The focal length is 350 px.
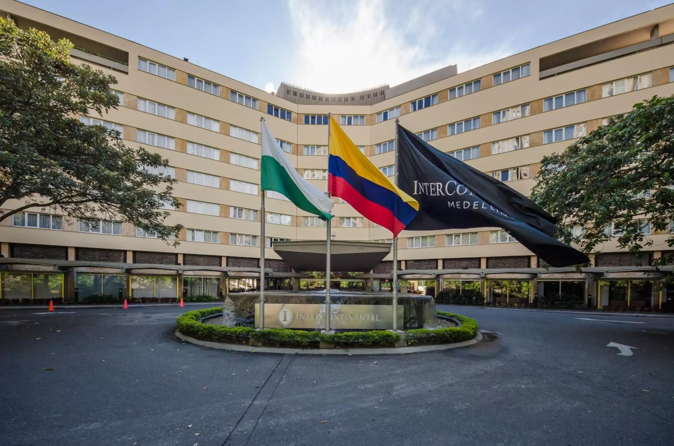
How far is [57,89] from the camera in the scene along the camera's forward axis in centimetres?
1445

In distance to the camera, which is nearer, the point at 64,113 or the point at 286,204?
the point at 64,113

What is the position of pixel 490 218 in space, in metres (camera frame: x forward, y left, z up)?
(8.17, -3.61, 0.11)

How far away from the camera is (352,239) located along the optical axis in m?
39.6

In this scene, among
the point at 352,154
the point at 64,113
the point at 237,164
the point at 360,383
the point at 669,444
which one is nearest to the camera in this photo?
the point at 669,444

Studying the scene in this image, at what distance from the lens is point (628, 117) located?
12047mm

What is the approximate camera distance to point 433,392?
6379 millimetres

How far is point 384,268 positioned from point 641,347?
2879 cm

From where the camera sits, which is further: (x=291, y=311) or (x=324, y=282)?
(x=324, y=282)

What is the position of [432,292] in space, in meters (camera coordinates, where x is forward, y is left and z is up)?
(36.22, -9.99, -7.24)

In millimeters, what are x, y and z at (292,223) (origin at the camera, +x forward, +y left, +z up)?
(39688, 5054, -64)

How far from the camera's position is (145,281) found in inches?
1231

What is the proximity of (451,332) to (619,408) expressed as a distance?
15.7 feet

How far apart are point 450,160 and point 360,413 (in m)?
6.39

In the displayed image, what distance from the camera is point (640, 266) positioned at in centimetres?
2283

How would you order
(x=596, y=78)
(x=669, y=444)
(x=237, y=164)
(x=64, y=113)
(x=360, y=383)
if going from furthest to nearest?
(x=237, y=164) > (x=596, y=78) > (x=64, y=113) > (x=360, y=383) > (x=669, y=444)

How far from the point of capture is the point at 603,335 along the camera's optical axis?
43.1 feet

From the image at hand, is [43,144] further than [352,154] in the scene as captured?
Yes

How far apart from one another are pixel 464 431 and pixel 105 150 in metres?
17.1

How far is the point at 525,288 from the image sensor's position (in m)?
30.4

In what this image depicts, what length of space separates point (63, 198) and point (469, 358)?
1847 cm

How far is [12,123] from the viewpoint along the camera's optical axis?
474 inches

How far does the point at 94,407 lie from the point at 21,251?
95.8ft
